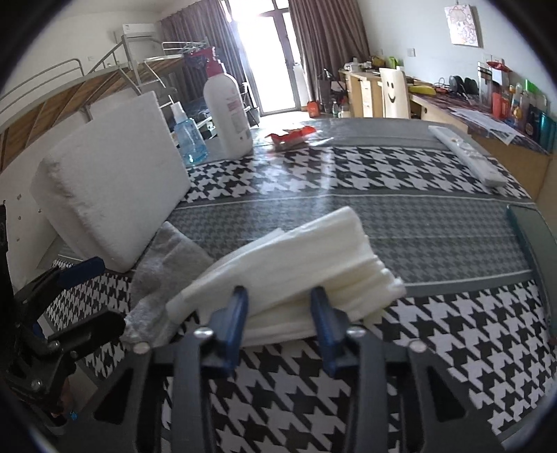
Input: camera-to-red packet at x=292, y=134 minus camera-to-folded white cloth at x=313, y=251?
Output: The gap is 182 mm.
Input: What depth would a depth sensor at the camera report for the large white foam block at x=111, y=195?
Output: Close to 167 mm.
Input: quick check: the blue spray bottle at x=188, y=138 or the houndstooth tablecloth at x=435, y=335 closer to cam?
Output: I'd say the houndstooth tablecloth.
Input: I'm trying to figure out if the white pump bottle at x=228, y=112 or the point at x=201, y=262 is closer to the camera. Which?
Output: The point at x=201, y=262, it seems.
